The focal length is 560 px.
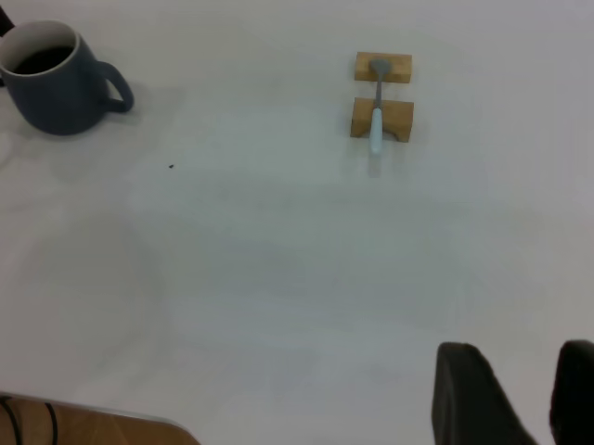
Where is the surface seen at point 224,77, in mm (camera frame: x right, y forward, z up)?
(-76, 630, 168)

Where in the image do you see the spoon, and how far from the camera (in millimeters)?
(376, 106), 570 millimeters

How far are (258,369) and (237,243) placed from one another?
121 mm

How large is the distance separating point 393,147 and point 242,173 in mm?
156

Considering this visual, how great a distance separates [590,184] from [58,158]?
0.527 meters

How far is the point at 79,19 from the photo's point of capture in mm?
680

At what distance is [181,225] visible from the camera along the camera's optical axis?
1.758 feet

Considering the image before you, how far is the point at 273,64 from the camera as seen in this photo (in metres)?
0.639

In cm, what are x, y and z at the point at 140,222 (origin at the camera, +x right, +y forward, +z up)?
(-14.5, 53.9, 0.6)

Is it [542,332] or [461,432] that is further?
[542,332]

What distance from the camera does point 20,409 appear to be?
0.456 m

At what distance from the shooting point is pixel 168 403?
453mm

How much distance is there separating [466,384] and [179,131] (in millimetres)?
530

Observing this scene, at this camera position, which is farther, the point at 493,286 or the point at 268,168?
the point at 268,168

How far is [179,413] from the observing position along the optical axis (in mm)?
450

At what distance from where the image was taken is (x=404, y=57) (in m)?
0.627

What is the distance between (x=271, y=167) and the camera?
56.8 centimetres

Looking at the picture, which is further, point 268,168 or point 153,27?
point 153,27
